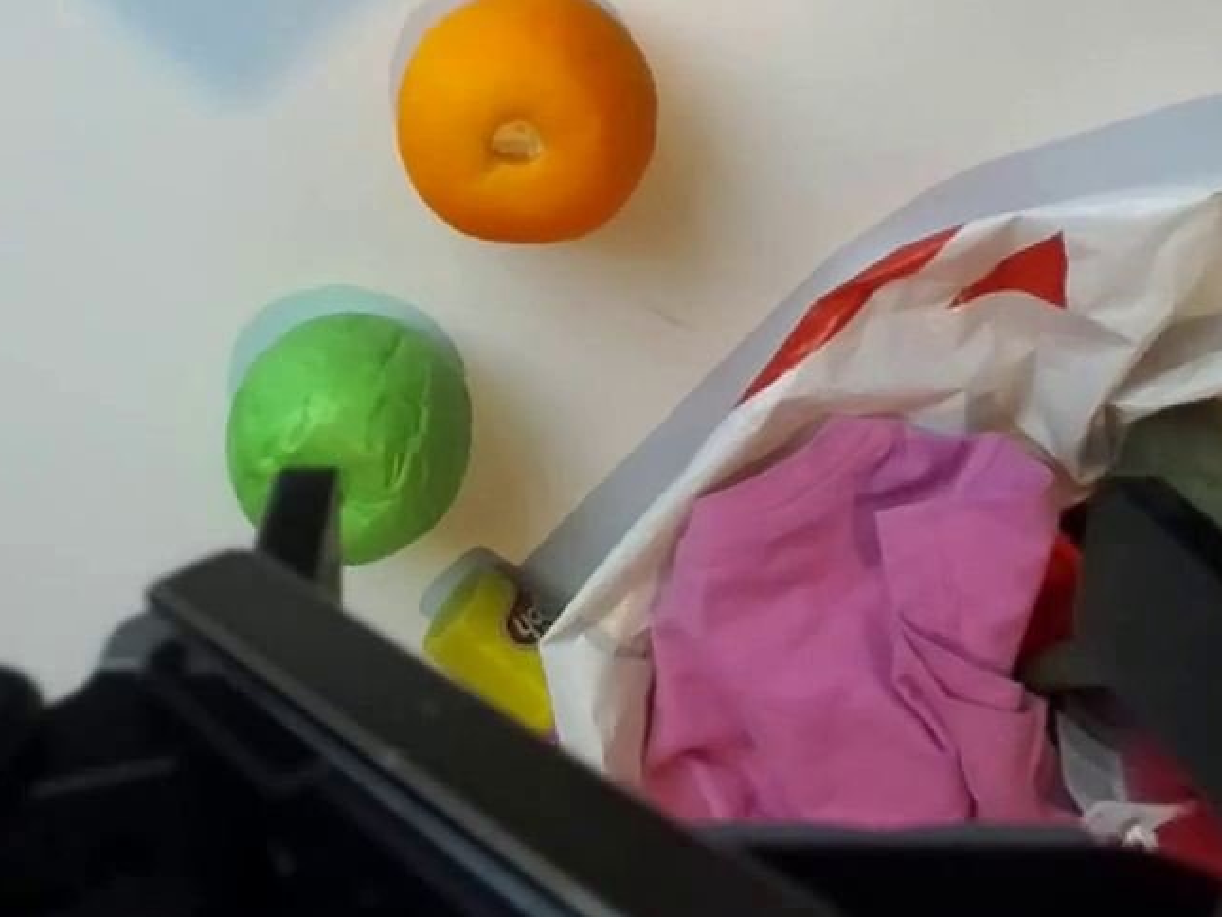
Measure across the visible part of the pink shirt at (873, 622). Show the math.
Real size ≈ 11.7 cm
Endpoints: (650, 615), (1028, 627)
Apparent size = √((1028 − 650)² + (627 − 615)²) = 378 px
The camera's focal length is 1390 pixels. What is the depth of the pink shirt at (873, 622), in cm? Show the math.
Depth = focal length × real size / apparent size = 1390 × 11.7 / 378 = 43.0 cm
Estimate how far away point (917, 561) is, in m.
0.42
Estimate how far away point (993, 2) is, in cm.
41.6
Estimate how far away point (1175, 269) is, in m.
0.39
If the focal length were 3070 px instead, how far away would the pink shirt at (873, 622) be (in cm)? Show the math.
Depth = focal length × real size / apparent size = 3070 × 11.7 / 378 = 95.0 cm
